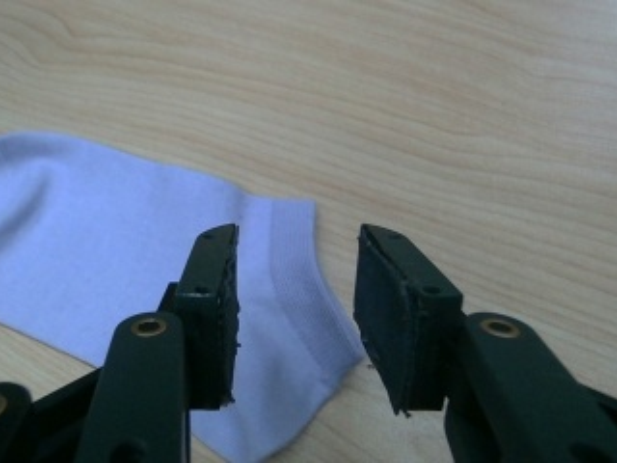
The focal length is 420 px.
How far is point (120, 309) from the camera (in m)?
0.152
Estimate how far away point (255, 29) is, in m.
0.226
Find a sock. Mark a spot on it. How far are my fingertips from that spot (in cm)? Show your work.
Where the fingertips would meet: pixel (294, 255), depth ≈ 11.2 cm
Sock: pixel (56, 224), depth ≈ 17.1 cm
Forward = object depth − fingertip depth = 17.1 − 11.2 = 5.9 cm
Right of the fingertips ≈ -9.3 cm
Down from the fingertips ≈ -0.9 cm
Distance = √(forward² + right² + down²) = √(5.9² + (-9.3)² + (-0.9)²) = 11.1 cm
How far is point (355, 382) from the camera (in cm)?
13.5
